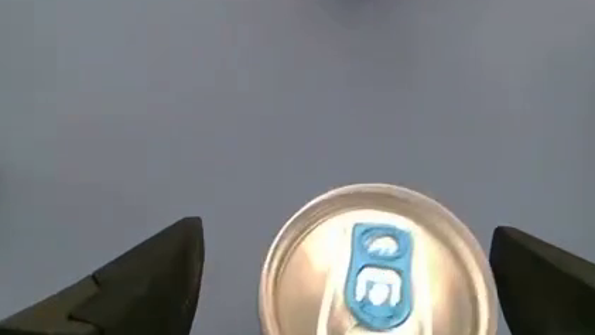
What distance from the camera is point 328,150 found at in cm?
27.5

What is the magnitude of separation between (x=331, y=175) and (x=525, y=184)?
116 millimetres

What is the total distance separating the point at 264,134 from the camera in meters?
0.28

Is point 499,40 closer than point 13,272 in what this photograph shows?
No

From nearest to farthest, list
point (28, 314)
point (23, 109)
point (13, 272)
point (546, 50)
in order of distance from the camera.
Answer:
1. point (28, 314)
2. point (13, 272)
3. point (23, 109)
4. point (546, 50)

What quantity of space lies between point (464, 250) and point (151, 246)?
0.224 ft

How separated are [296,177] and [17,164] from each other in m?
0.16

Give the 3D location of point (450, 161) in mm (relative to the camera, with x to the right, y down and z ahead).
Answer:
(92, -3, 273)

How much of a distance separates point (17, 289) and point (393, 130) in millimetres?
220

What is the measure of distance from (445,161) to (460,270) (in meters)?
0.18

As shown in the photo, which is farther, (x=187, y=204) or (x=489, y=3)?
(x=489, y=3)

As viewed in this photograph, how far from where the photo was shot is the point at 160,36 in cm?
31.6

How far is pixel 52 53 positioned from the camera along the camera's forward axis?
0.30 metres

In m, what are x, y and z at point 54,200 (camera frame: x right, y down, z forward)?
(-0.131, 0.018, 0.252)

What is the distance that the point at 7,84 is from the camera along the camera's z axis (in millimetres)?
291

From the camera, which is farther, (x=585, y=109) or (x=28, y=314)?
(x=585, y=109)

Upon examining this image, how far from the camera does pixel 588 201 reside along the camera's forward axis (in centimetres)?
26.4

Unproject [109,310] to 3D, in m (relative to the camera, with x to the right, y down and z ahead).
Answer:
(-0.026, 0.020, 0.064)

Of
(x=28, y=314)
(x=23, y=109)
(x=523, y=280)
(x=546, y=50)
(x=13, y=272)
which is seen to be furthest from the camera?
(x=546, y=50)

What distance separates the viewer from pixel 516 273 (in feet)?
0.30

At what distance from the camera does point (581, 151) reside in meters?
0.28

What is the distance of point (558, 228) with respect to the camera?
0.26 m
